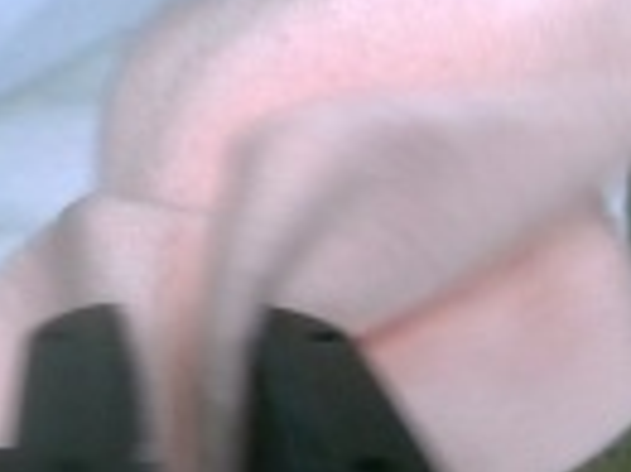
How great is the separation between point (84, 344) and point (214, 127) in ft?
0.12

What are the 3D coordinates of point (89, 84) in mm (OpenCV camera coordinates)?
(-32, -22, 147)

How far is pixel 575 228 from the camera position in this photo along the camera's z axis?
0.14 m

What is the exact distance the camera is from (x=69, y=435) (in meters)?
0.08

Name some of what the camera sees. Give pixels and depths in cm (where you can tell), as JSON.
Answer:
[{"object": "white cloth", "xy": [26, 16], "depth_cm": 16.6}, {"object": "pink cloth", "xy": [407, 161]}]

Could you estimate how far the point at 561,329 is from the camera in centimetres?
14.3

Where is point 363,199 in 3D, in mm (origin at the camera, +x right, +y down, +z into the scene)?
(5, -4, 117)

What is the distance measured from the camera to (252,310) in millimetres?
112

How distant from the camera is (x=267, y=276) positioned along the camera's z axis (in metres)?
0.12

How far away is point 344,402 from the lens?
8.9cm

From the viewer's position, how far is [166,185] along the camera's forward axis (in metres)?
0.12

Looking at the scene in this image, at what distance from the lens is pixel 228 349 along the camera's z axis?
0.352 ft
